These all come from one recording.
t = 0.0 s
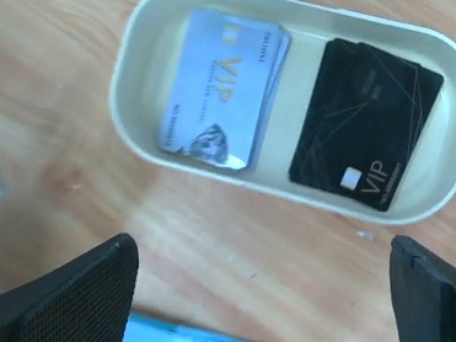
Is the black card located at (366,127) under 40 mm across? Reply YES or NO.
NO.

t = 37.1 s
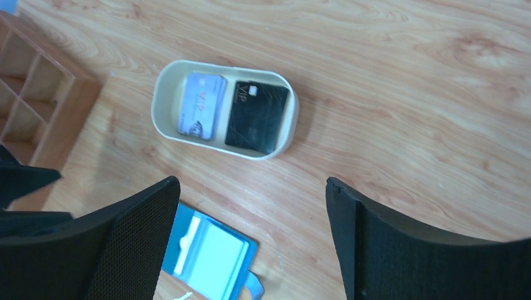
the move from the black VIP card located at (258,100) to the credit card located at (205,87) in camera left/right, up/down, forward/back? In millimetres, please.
73 to the left, 22 up, 24 forward

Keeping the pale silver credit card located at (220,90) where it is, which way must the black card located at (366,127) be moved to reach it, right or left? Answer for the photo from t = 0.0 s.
left

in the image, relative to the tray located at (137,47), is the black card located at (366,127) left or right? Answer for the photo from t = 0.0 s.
right

